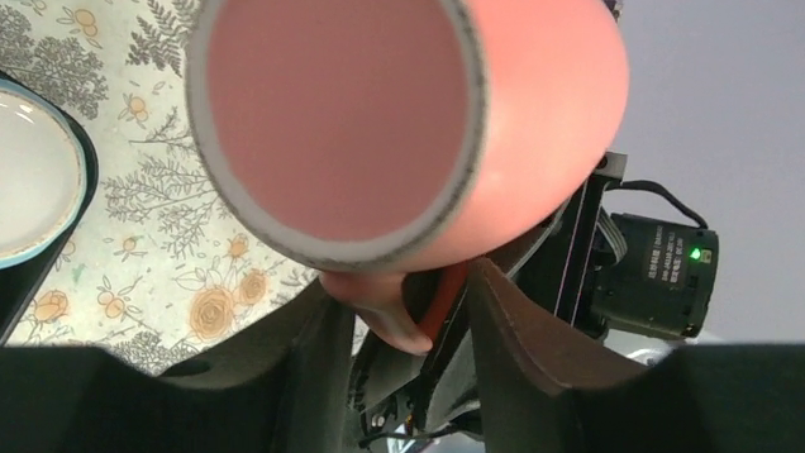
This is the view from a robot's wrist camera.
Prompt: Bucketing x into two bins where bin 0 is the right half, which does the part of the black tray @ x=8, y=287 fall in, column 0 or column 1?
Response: column 1

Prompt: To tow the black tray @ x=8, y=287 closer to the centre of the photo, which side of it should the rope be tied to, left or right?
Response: right

